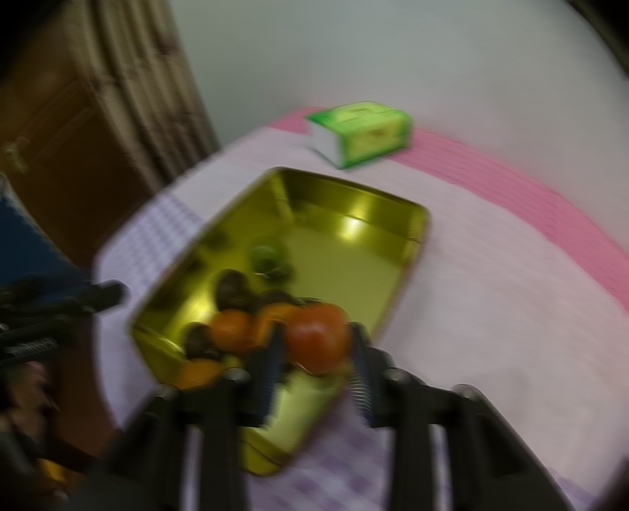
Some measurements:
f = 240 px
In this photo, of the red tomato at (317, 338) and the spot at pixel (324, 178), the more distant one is the spot at pixel (324, 178).
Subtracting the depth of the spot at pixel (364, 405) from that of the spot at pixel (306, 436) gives 38 millimetres.
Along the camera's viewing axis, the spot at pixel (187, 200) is 339 millimetres out.
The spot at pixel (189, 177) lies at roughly 385 millimetres from the camera.
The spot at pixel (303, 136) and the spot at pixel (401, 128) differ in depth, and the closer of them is the spot at pixel (401, 128).
